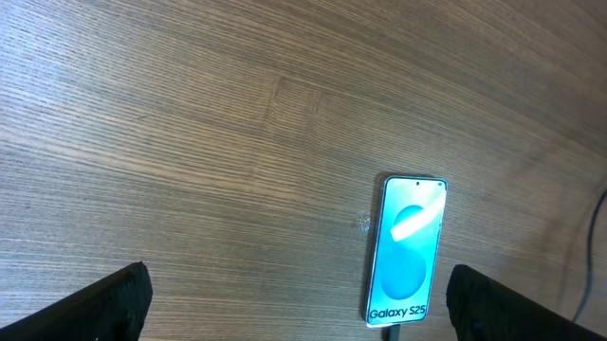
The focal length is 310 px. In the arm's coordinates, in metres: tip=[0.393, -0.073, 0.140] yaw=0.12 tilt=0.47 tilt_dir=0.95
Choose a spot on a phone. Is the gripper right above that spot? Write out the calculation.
Phone: pixel (413, 195)
Where the gripper would land: (238, 192)
Gap right in the picture: about 0.159 m
Gap up in the picture: about -0.010 m
Picture right, in the arm's axes = (cos(yaw), sin(yaw)) = (cos(0.12), sin(0.12)) = (0.993, 0.120)
Picture up, in the arm's axes = (-sin(yaw), cos(yaw)) = (-0.120, 0.993)
Move = gap right * picture right + gap up * picture up = 0.159 * (0.993, 0.120) + (-0.010) * (-0.120, 0.993) = (0.159, 0.009) m
Goal = tip + move = (0.393, -0.073) + (0.159, 0.009) = (0.552, -0.064) m
Length of the move = sqrt(0.159^2 + 0.009^2) = 0.159 m
Lined up (within 0.02 m)? 0.159 >= 0.02, so no
